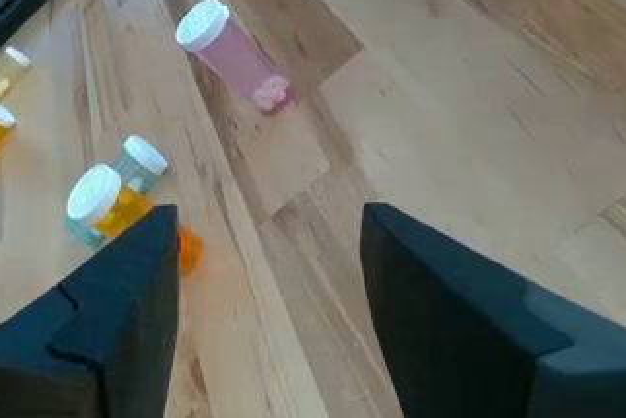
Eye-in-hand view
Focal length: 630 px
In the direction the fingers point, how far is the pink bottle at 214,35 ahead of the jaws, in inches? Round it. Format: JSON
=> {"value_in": 7}
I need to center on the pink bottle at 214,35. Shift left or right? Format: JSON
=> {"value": "left"}
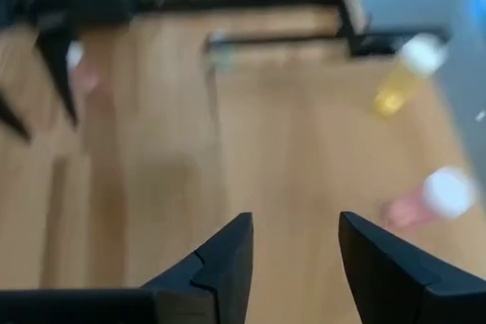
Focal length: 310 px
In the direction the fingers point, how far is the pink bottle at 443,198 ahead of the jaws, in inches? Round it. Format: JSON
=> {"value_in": 2}
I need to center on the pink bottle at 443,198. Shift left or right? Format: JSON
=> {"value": "right"}
